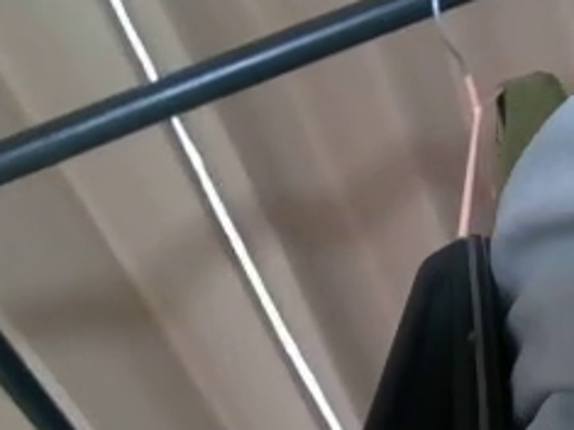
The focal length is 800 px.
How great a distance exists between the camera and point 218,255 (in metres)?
0.741

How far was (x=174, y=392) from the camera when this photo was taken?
79.1 cm

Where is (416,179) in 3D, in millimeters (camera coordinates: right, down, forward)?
(120, -33, 740)

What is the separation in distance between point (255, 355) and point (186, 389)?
0.073m

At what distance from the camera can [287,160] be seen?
0.711 meters

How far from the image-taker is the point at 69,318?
2.433ft

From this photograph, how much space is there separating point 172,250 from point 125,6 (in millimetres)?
203

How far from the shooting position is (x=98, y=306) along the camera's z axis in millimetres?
740

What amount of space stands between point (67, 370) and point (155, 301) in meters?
0.105

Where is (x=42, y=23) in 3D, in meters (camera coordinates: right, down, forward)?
(-0.173, -0.137, 0.642)

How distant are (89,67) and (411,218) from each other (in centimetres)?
30.8

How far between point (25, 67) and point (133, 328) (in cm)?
24.1

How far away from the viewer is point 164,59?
2.188 ft

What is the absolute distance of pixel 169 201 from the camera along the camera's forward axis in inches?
27.86

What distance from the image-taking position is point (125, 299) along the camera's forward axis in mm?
742

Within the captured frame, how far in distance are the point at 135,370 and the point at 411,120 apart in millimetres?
346

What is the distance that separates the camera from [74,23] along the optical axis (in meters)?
0.645

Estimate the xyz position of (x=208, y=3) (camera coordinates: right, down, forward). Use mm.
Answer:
(-56, -161, 653)
